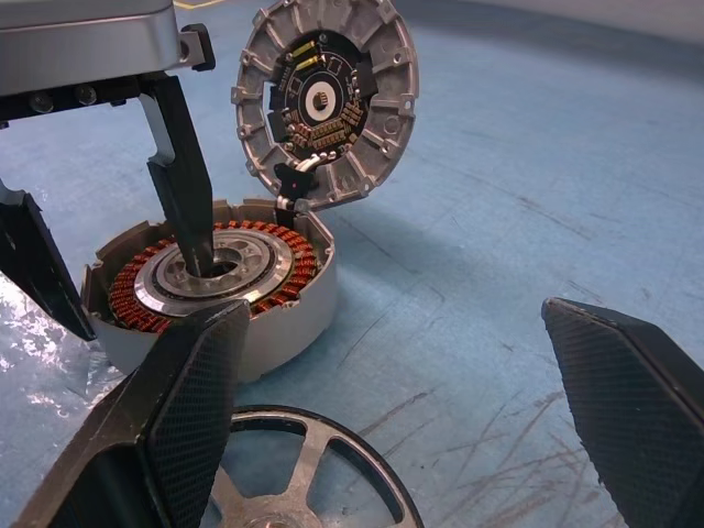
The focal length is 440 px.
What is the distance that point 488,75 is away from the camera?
1.287ft

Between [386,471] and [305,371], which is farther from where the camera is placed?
[305,371]

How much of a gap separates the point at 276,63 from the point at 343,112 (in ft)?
0.115

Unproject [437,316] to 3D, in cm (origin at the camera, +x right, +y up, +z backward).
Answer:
(4.0, -2.2, -19.1)

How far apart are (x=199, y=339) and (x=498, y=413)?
4.76 inches

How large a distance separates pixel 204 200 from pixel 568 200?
0.668 feet

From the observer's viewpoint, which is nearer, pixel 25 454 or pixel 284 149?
pixel 25 454

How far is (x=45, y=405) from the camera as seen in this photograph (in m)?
0.164

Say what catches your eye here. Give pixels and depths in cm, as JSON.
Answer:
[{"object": "spoked rotor", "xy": [307, 463], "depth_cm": 13.4}, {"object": "motor housing", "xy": [210, 290], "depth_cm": 16.5}]

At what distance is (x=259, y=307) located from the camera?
158 millimetres

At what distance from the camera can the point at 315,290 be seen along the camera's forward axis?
0.161m

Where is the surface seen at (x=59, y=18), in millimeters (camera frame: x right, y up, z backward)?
(-66, 57, -99)

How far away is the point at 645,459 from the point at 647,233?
19.9 centimetres

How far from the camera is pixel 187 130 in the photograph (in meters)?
0.145

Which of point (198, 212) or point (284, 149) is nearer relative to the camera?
point (198, 212)

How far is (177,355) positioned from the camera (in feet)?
0.236

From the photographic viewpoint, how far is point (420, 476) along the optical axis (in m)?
0.142

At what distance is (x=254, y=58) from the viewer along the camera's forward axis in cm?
18.0
